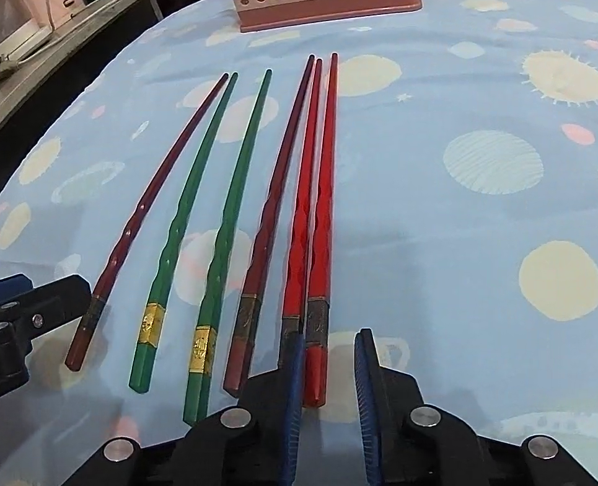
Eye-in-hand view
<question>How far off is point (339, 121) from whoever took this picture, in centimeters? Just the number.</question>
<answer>21.1</answer>
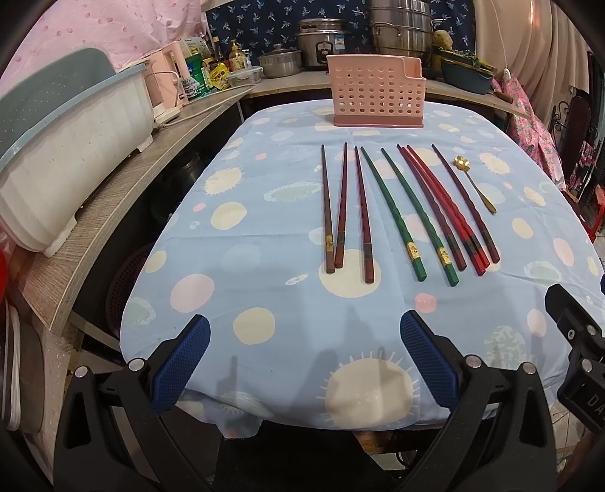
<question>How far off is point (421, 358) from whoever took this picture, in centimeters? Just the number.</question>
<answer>8.4</answer>
